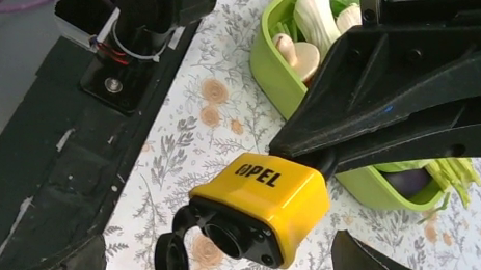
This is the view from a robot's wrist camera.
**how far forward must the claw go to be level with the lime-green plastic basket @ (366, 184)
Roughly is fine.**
It's 11 inches.

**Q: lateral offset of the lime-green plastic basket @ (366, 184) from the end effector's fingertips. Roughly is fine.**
8 inches to the right, roughly.

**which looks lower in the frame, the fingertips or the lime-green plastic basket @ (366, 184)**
In the frame, the fingertips appear lower than the lime-green plastic basket @ (366, 184).

